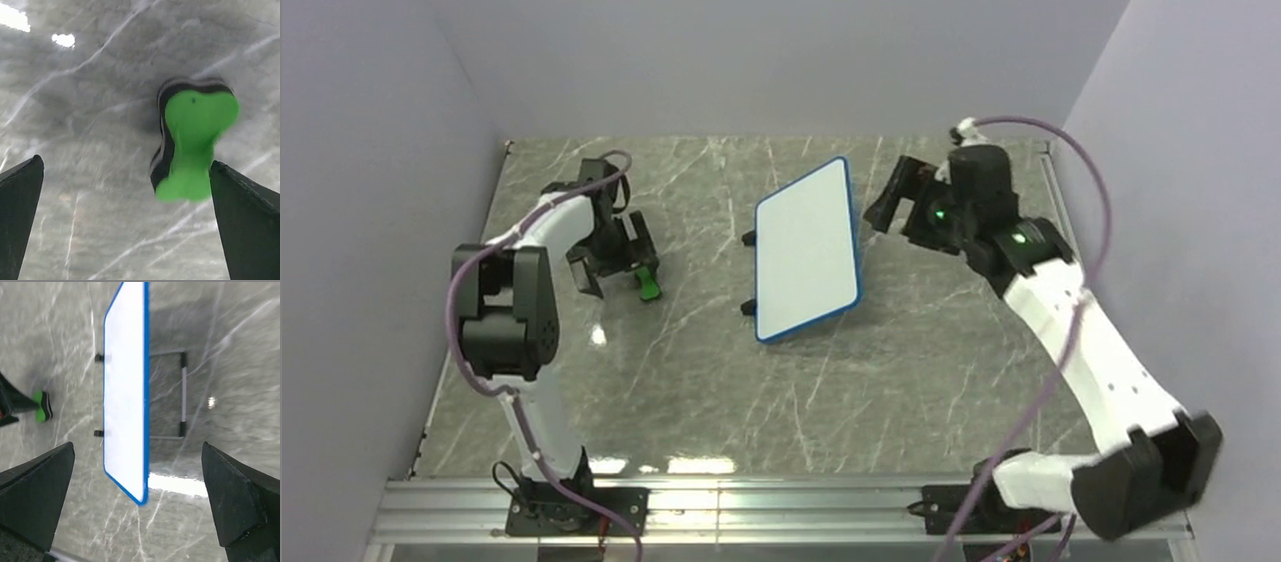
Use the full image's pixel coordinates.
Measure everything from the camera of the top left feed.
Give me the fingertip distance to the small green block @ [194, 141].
Looks like 3.7 centimetres.

